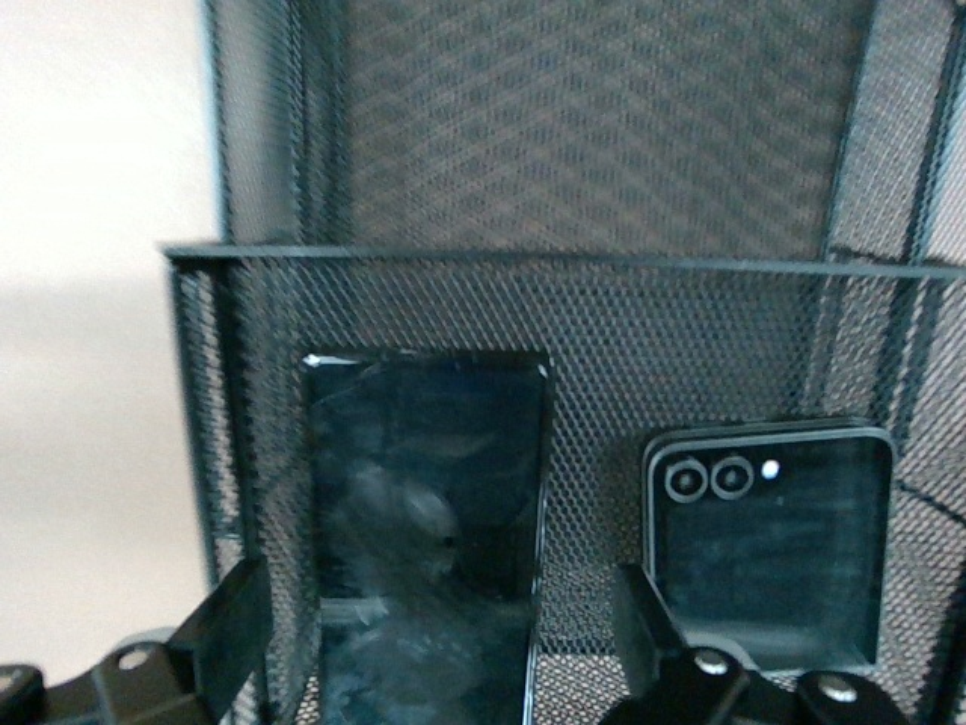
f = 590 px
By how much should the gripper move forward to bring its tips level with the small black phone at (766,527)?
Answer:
Close to 0.005 metres.
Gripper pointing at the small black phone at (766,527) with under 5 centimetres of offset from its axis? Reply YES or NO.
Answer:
NO.
